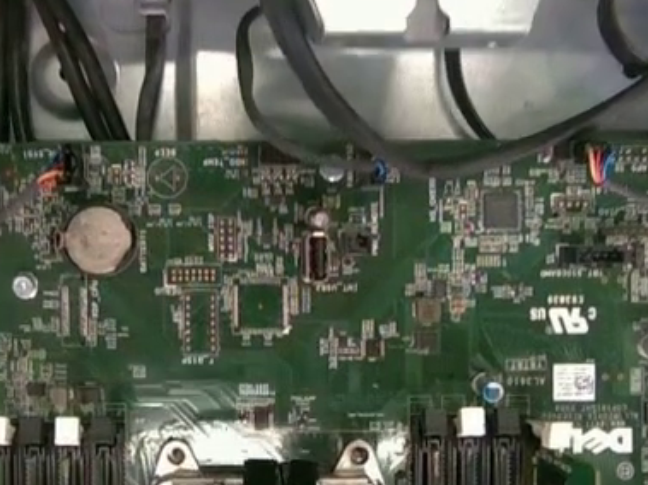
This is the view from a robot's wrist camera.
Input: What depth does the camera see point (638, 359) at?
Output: 220mm.
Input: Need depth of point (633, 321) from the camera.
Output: 220mm.
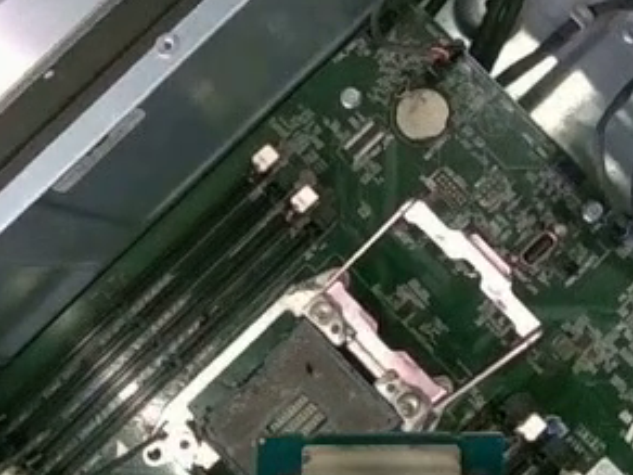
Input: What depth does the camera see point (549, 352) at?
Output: 321mm.
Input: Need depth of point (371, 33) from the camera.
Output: 315mm.
